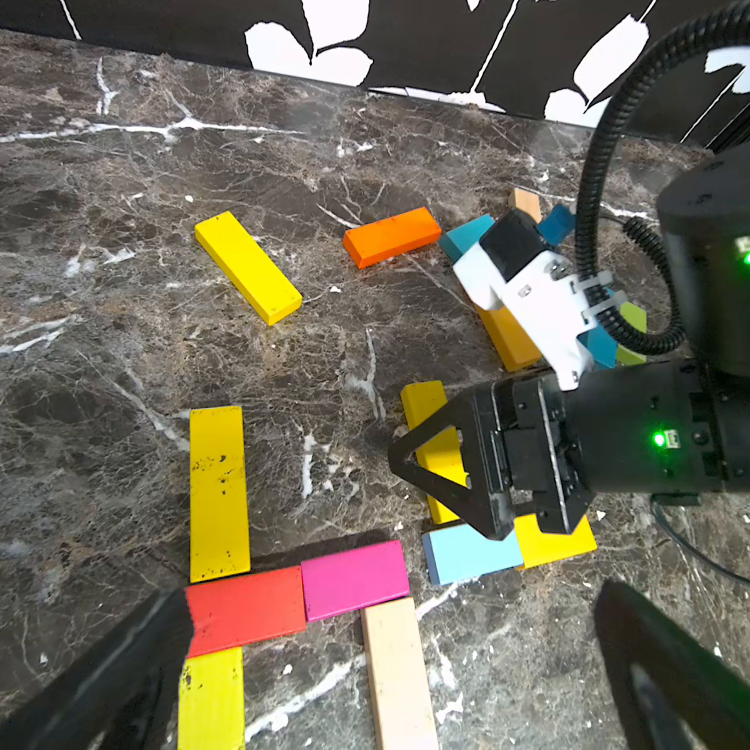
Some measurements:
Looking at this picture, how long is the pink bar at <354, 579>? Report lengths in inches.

roughly 2.3 inches

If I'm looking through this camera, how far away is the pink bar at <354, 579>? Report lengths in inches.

roughly 9.3 inches

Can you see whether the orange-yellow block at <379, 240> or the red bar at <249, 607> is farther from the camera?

the orange-yellow block

